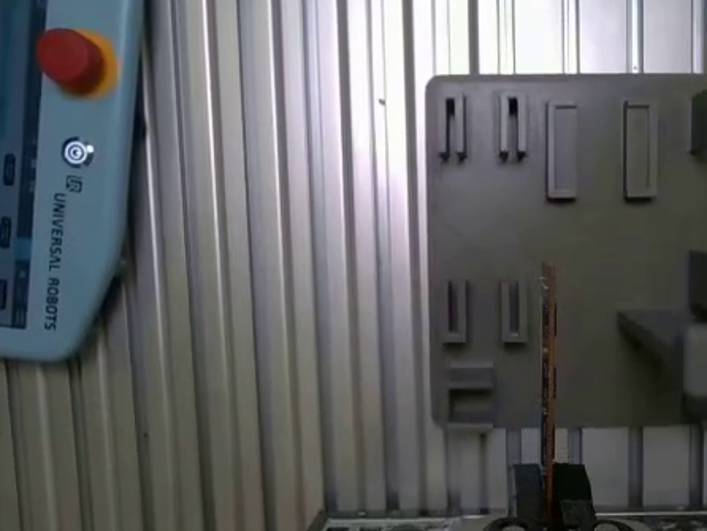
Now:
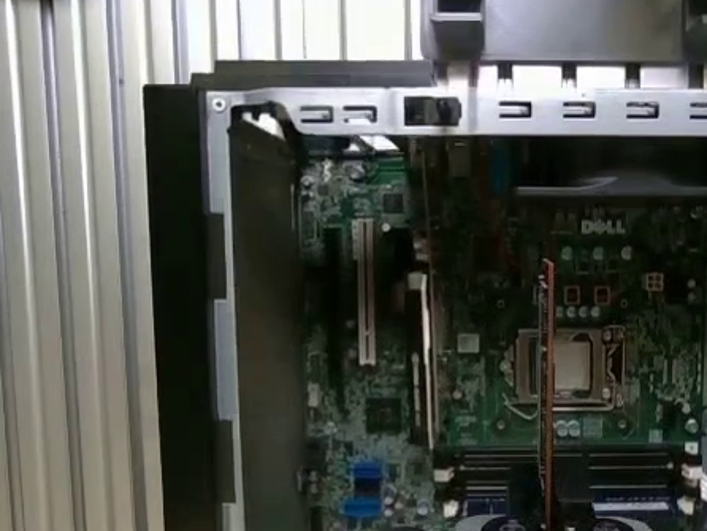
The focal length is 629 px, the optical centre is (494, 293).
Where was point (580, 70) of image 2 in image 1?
[585, 429]
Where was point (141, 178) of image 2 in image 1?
[169, 530]
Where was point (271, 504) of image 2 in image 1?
out of view
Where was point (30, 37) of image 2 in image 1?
[60, 400]
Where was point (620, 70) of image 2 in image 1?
[623, 428]
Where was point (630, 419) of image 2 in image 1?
out of view
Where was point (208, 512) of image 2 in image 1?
out of view
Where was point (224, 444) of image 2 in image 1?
out of view
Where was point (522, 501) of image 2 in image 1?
on the gripper
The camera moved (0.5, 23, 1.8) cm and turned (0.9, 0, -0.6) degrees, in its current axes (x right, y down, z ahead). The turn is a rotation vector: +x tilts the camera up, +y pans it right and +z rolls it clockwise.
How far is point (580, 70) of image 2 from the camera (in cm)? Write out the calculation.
Match in image 1: (585, 429)
Lens distortion: small
With the camera's turn undone = (585, 429) rotated by (-0.9, 0, 0.6) degrees = (584, 440)
Shift in y = 440 - 70 = 370 px
Pixels from centre = 440 - 293 = 147 px
Depth = (focal length * move down - pixels from centre * move ahead) / shift = (629 * 23 - 147 * 1.8) / 370 = (14467 - 264.6) / 370 = 14202.4 / 370 = 38.4 cm
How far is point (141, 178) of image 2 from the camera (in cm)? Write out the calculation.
Match in image 1: (169, 530)
Lens distortion: small
With the camera's turn undone = (169, 530) rotated by (-0.9, 0, 0.6) degrees = (165, 538)
Shift in y = 538 - 178 = 360 px
Pixels from centre = 538 - 293 = 245 px
Depth = (focal length * move down - pixels from centre * move ahead) / shift = (629 * 23 - 245 * 1.8) / 360 = (14467 - 441) / 360 = 14026 / 360 = 39.0 cm
